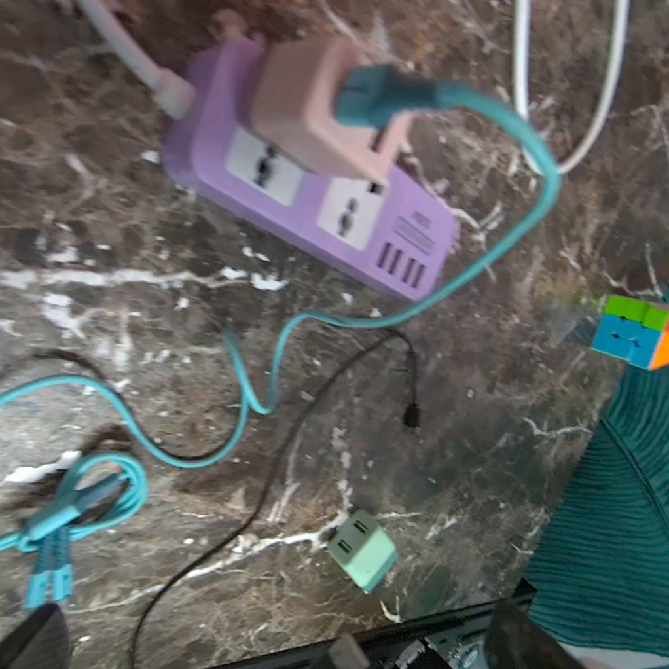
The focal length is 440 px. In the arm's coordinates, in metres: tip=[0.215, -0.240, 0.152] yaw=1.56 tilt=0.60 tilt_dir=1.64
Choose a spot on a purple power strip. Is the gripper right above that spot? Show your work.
Purple power strip: pixel (306, 202)
Spot straight below the gripper: (106, 392)
Error right in the picture ≈ 0.087 m
Error up in the picture ≈ 0.071 m
Picture right, in the arm's axes = (cos(yaw), sin(yaw)) = (cos(1.56), sin(1.56)) = (0.011, 1.000)
Picture up, in the arm's axes = (-sin(yaw), cos(yaw)) = (-1.000, 0.011)
Move = error right × picture right + error up × picture up = 0.087 × (0.011, 1.000) + 0.071 × (-1.000, 0.011) = (-0.070, 0.088) m
New position = tip + move = (0.215, -0.240) + (-0.070, 0.088) = (0.145, -0.152) m
Distance to move = √((-0.070)² + 0.088²) = 0.112 m
Lined up (within 0.02 m)? 0.112 ≥ 0.02, so no
